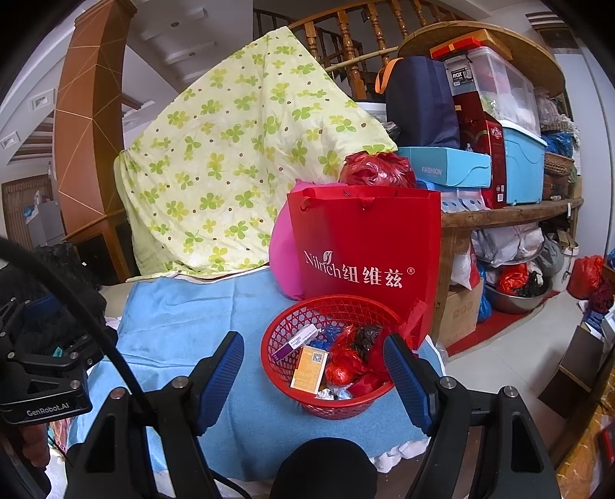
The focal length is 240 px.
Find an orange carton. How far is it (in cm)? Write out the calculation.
Pixel: (309, 369)
Edges: (296, 366), (322, 374)
Size in the image = sqrt((322 - 296)^2 + (374 - 366)^2) = 27 px
True size ≈ 4.4 cm
Distance from the camera = focal length * true size / size in the image = 240 * 4.4 / 27 = 39.1 cm
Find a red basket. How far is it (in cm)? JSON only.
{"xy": [331, 369], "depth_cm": 35.4}
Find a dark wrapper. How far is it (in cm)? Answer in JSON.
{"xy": [367, 336], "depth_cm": 39.7}
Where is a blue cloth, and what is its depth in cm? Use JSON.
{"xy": [185, 307], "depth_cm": 77.0}
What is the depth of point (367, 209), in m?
0.38
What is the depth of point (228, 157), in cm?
106.6
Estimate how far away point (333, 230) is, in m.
0.44
